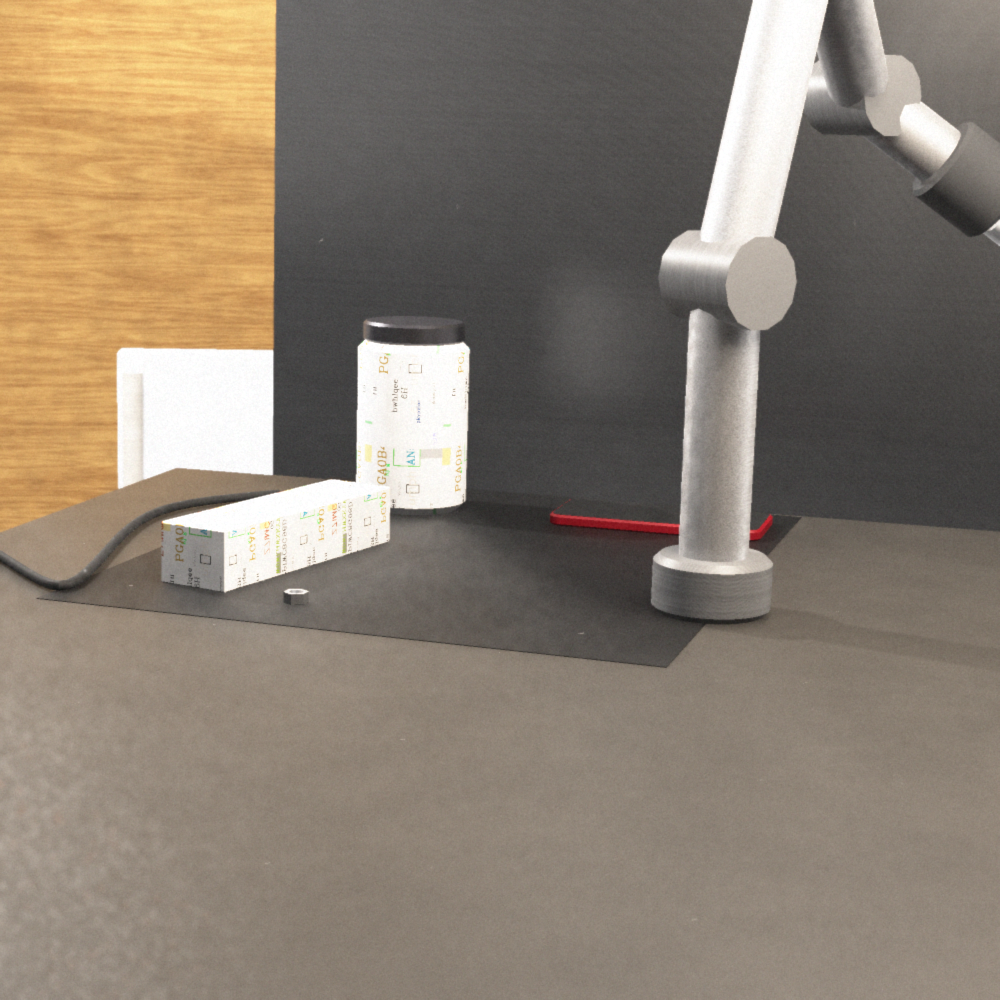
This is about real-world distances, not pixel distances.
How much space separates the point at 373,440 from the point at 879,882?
75.1 centimetres

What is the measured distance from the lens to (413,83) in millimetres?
1771

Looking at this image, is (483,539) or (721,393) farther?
(483,539)

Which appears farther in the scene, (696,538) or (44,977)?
(696,538)

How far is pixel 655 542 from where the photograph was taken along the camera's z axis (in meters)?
1.386

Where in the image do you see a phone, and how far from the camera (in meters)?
(636, 517), 1.431 meters

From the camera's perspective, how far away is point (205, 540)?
1.202 metres

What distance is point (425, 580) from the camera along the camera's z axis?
49.20 inches

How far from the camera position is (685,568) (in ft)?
3.794

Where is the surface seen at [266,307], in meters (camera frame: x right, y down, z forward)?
(-0.524, -0.432, 4.441)

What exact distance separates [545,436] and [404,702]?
2.717 feet

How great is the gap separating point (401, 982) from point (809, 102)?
85.7cm

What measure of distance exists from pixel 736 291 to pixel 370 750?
0.369m

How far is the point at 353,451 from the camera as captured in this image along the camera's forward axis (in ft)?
6.058

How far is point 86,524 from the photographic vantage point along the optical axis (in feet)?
4.572

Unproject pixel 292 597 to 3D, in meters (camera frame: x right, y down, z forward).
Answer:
(-0.123, 0.058, 1.175)

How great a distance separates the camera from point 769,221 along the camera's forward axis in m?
1.139

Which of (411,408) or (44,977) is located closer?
(44,977)
